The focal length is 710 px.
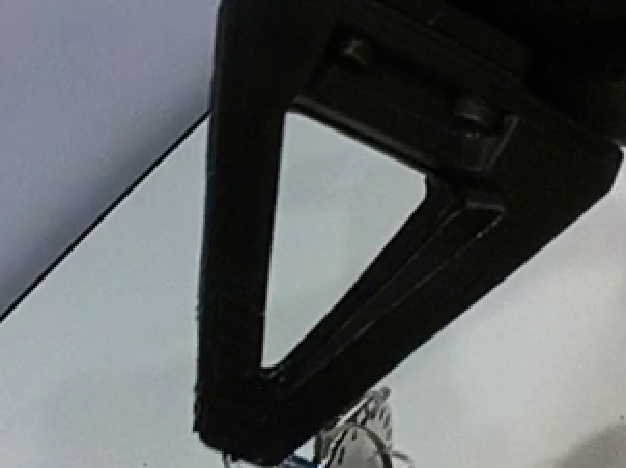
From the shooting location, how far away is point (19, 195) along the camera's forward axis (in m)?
0.64

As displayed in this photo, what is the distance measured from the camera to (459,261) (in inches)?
4.50

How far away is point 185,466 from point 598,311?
0.887 ft

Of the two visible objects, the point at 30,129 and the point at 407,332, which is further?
the point at 30,129

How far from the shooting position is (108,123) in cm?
69.0

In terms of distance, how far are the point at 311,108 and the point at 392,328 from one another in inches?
1.53

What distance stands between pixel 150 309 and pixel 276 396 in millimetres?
450

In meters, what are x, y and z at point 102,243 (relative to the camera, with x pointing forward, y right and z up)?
(0.640, -0.194, -0.010)

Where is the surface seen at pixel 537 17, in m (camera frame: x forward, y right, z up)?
(0.092, 0.031, 0.029)

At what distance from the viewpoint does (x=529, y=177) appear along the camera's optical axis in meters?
0.11

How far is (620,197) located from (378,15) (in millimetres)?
407

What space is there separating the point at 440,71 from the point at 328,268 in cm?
41.4

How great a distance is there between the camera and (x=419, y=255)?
11.8cm

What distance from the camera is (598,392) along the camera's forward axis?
1.200 feet

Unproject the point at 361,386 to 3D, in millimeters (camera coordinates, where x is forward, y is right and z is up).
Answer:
(122, 9, -26)

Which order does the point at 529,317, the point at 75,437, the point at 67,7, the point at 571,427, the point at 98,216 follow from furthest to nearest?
the point at 98,216 > the point at 67,7 > the point at 75,437 > the point at 529,317 > the point at 571,427

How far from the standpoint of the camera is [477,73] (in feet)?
0.33

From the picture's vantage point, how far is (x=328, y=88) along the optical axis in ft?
0.35

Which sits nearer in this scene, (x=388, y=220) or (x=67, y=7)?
(x=388, y=220)

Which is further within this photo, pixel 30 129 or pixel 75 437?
pixel 30 129

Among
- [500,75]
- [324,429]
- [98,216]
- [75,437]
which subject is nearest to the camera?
[500,75]

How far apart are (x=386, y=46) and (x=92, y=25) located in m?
0.62

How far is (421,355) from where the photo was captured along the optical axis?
0.43m
